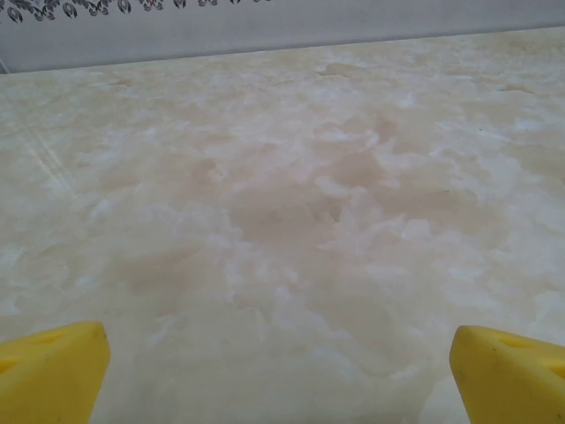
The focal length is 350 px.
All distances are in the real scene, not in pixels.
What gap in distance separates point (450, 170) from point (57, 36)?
435 mm

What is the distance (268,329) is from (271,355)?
1.3cm

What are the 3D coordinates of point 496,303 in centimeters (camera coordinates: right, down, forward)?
(11.1, 4.5, 17.4)

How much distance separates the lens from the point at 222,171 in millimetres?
251

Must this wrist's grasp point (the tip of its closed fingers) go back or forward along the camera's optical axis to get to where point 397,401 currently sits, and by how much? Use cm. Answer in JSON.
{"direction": "forward", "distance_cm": 5.5}

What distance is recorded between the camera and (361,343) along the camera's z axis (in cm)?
16.6

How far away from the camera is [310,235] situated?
0.210m

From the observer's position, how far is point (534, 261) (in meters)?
0.189

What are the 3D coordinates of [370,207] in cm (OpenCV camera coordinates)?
(6.0, -0.5, 22.1)

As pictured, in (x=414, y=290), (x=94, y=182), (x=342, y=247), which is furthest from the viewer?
(x=94, y=182)

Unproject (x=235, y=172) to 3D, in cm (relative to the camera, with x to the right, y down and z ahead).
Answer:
(-3.0, -3.0, 25.0)

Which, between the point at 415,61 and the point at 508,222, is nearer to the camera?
the point at 508,222

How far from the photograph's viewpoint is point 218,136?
28.0 centimetres

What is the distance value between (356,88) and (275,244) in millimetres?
186

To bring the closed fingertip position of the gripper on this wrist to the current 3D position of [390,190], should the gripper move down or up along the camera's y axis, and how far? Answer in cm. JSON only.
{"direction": "up", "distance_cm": 5.1}

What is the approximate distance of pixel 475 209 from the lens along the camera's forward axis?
215 millimetres

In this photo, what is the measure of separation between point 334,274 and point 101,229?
0.491 ft

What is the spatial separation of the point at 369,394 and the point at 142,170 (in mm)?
209

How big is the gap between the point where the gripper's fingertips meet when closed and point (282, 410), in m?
0.074

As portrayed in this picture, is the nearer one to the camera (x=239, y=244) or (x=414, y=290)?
(x=414, y=290)

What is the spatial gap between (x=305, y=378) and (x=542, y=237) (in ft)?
0.522

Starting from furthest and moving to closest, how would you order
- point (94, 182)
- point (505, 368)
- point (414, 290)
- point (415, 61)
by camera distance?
point (415, 61) → point (94, 182) → point (414, 290) → point (505, 368)

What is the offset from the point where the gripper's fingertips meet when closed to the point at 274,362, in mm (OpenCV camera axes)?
(-2, 35, 68)

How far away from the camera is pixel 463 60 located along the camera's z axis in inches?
13.31

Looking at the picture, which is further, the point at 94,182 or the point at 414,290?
the point at 94,182

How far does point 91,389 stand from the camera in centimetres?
8.8

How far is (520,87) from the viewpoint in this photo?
301 mm
